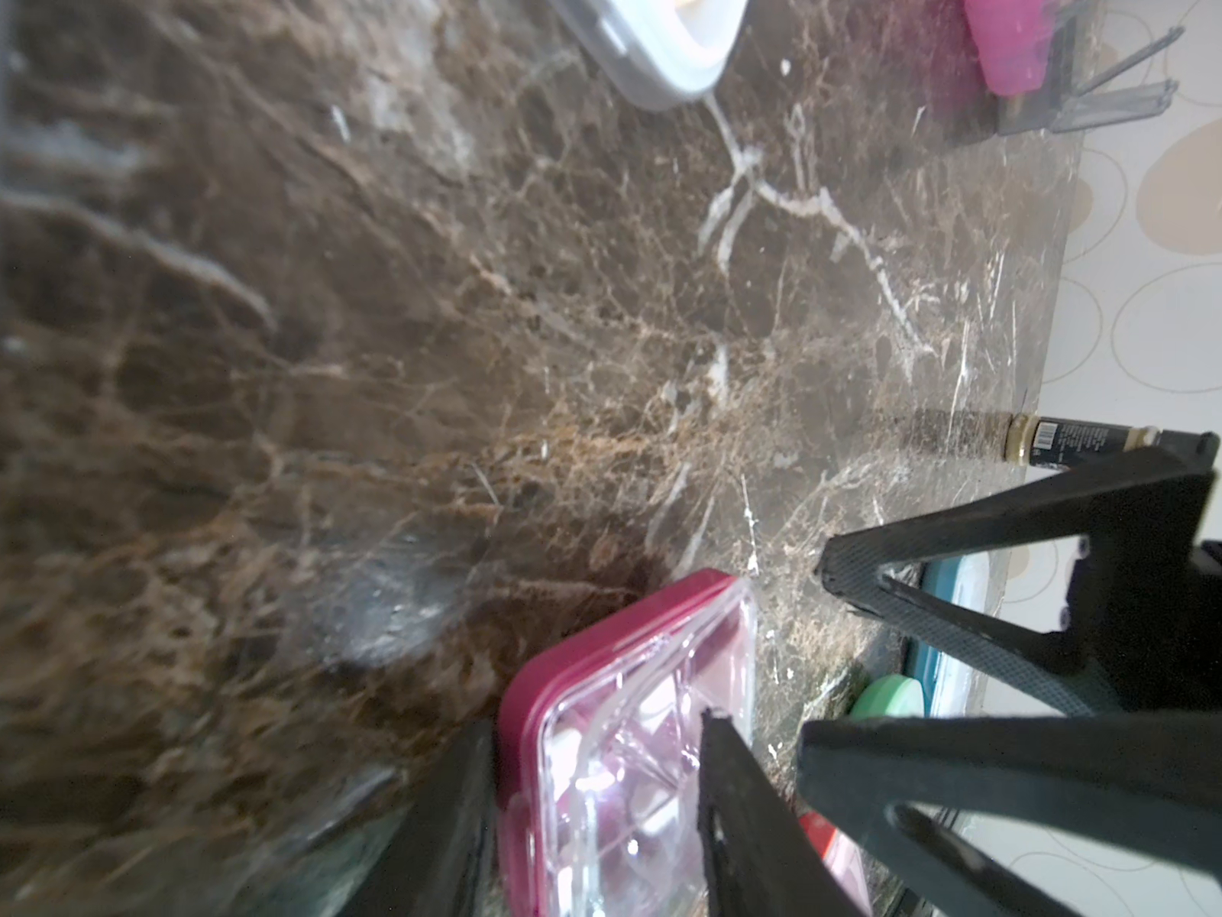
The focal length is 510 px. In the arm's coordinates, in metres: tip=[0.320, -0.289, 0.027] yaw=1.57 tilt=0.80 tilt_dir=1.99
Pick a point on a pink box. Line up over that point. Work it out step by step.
Pink box: at (603, 704)
Spot straight below the gripper: (594, 750)
Offset right in the picture ≈ 0.002 m
Offset up in the picture ≈ 0.007 m
Picture right, in the arm's axes = (cos(yaw), sin(yaw)) = (cos(1.57), sin(1.57)) = (0.001, 1.000)
Picture up, in the arm's axes = (-sin(yaw), cos(yaw)) = (-1.000, 0.001)
Move = offset right × picture right + offset up × picture up = 0.002 × (0.001, 1.000) + 0.007 × (-1.000, 0.001) = (-0.007, 0.002) m
Target = tip + move = (0.320, -0.289) + (-0.007, 0.002) = (0.313, -0.287) m
Distance to move = √((-0.007)² + 0.002²) = 0.007 m
Already lined up (within 0.02 m)? 0.007 < 0.02, so yes
